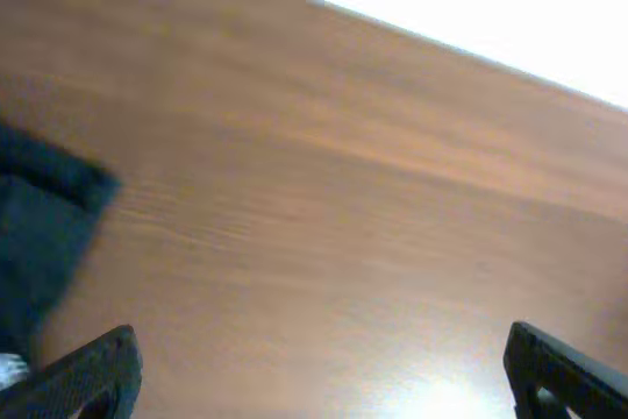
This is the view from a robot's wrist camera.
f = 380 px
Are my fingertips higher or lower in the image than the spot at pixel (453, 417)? In the image, the fingertips appear higher than the spot at pixel (453, 417).
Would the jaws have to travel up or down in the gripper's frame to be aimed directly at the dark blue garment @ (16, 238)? You'd move down.
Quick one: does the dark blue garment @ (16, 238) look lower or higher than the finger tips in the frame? The dark blue garment @ (16, 238) is higher in the frame.
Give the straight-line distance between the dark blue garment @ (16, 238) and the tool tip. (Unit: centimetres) The gap is 26.6 cm.
